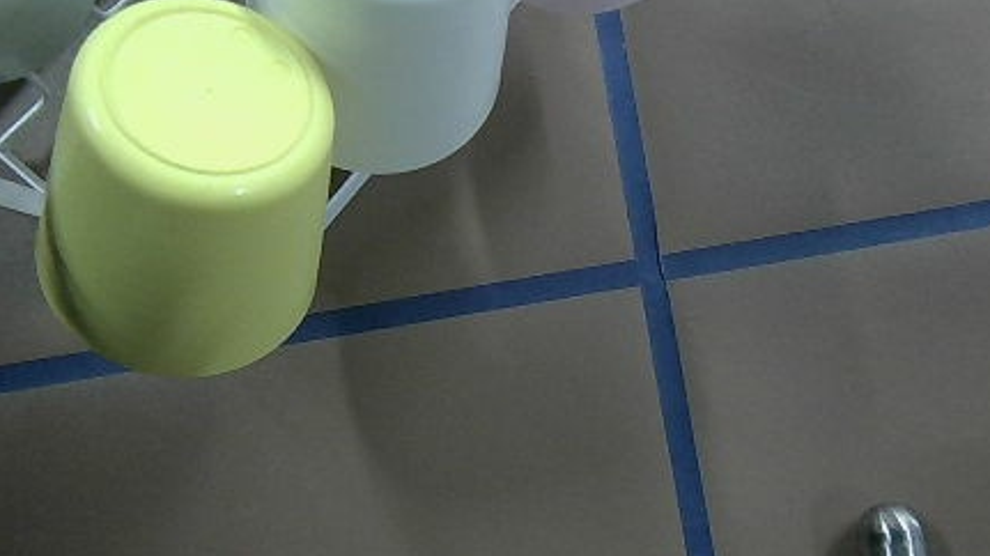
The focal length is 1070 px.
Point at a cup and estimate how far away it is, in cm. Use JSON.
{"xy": [187, 180], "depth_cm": 23.0}
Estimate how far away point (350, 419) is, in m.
0.38
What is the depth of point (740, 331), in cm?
38.9
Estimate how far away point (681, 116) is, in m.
0.39
